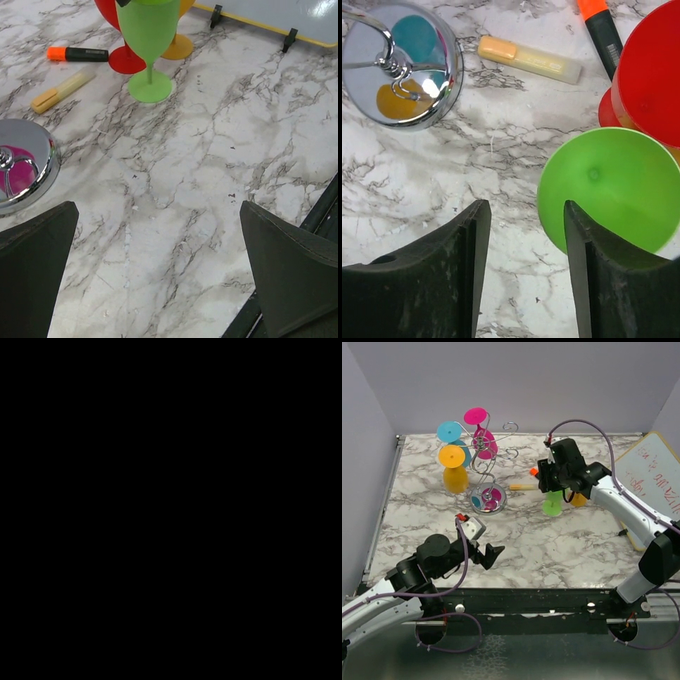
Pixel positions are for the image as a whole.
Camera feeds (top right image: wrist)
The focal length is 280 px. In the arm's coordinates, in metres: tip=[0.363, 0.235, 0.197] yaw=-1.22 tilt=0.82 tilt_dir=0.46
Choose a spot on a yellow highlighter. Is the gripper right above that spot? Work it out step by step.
Yellow highlighter: at (531, 60)
Going straight down, the gripper lands at: (550, 179)
Gap right in the picture ≈ -0.018 m
Gap up in the picture ≈ 0.133 m
Picture right, in the arm's axes = (cos(yaw), sin(yaw)) = (cos(-1.22), sin(-1.22)) = (0.344, -0.939)
Picture up, in the arm's axes = (-sin(yaw), cos(yaw)) = (0.939, 0.344)
Move = gap right · picture right + gap up · picture up = -0.018 · (0.344, -0.939) + 0.133 · (0.939, 0.344) = (0.119, 0.063) m
Target = tip + move = (0.363, 0.235) + (0.119, 0.063) = (0.482, 0.298) m
Distance to move = √(0.119² + 0.063²) = 0.135 m
Lined up (within 0.02 m)? 0.135 ≥ 0.02, so no
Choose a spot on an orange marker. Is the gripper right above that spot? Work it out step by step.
Orange marker: at (601, 28)
Going straight down, the gripper lands at: (550, 179)
Gap right in the picture ≈ 0.058 m
Gap up in the picture ≈ 0.162 m
Picture right, in the arm's axes = (cos(yaw), sin(yaw)) = (cos(-1.22), sin(-1.22)) = (0.344, -0.939)
Picture up, in the arm's axes = (-sin(yaw), cos(yaw)) = (0.939, 0.344)
Move = gap right · picture right + gap up · picture up = 0.058 · (0.344, -0.939) + 0.162 · (0.939, 0.344) = (0.172, 0.001) m
Target = tip + move = (0.363, 0.235) + (0.172, 0.001) = (0.535, 0.236) m
Distance to move = √(0.172² + 0.001²) = 0.172 m
Lined up (within 0.02 m)? 0.172 ≥ 0.02, so no
